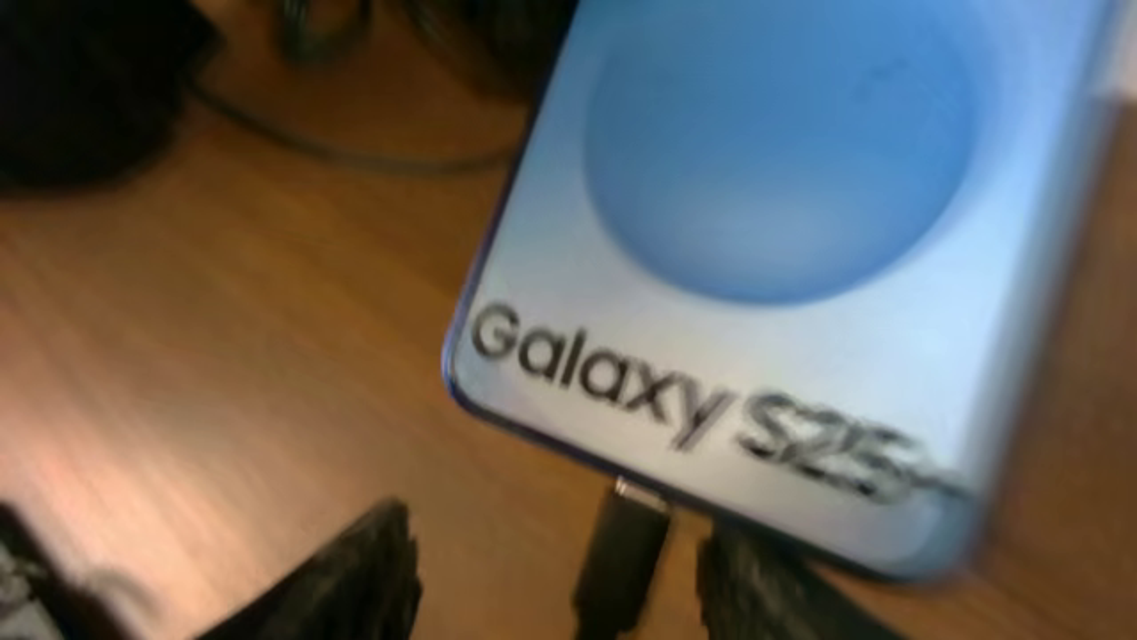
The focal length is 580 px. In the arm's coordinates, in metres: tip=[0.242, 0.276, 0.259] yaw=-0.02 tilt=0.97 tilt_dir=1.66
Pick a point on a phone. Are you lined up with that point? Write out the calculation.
Phone: at (764, 285)
Where the gripper would land if lowered straight down: (637, 620)
Error right in the picture ≈ 0.032 m
Error up in the picture ≈ 0.026 m
Picture right, in the arm's axes = (cos(yaw), sin(yaw)) = (cos(-0.02), sin(-0.02)) = (1.000, -0.020)
Picture up, in the arm's axes = (-sin(yaw), cos(yaw)) = (0.020, 1.000)
Move = error right * picture right + error up * picture up = 0.032 * (1.000, -0.020) + 0.026 * (0.020, 1.000) = (0.033, 0.025) m
New position = tip + move = (0.242, 0.276) + (0.033, 0.025) = (0.275, 0.301) m
Length of the move = sqrt(0.033^2 + 0.025^2) = 0.041 m
Lined up (within 0.02 m)? 0.041 >= 0.02, so no
